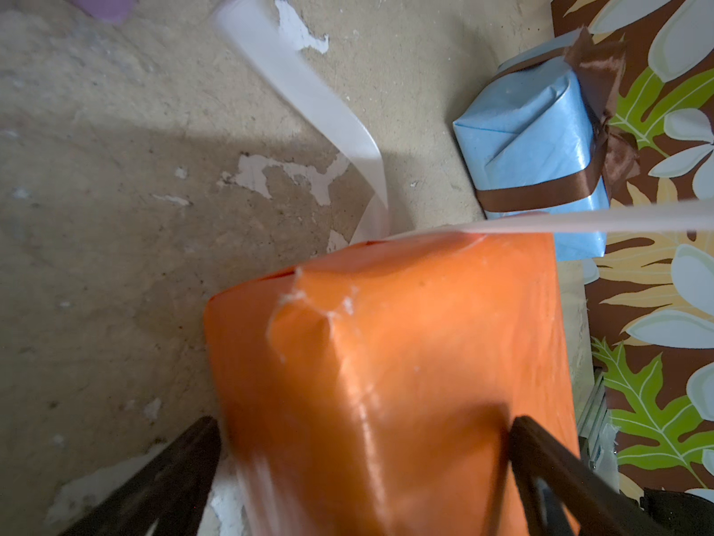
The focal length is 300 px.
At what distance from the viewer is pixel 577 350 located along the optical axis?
46.0 centimetres

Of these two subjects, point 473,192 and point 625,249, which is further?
point 625,249

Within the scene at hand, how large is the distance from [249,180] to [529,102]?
18.3 cm

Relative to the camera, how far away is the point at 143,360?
3.83 inches

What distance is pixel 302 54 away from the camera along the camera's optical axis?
145 mm

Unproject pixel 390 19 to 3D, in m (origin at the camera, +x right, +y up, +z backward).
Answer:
(0.022, 0.152, -0.194)

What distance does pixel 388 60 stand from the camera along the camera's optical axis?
0.190 metres

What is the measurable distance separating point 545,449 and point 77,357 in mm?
130

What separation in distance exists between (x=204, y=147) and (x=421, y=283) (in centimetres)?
9.7

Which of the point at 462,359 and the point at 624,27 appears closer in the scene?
the point at 462,359

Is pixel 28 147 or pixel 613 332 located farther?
pixel 613 332

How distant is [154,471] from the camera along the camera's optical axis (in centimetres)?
7.3

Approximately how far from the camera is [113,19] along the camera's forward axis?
9.3 centimetres

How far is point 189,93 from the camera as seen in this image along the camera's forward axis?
0.365 feet

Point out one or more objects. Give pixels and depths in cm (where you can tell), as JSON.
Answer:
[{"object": "orange box", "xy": [396, 353]}, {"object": "light blue box", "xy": [529, 135], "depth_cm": 19.7}, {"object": "chipped desk", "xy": [80, 232], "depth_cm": 8.9}, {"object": "white ribbon", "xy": [637, 221]}, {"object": "brown ribbon", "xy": [540, 195], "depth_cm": 21.8}]

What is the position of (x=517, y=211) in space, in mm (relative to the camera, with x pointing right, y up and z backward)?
(130, 42, -236)

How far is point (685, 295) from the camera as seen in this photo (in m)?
0.468
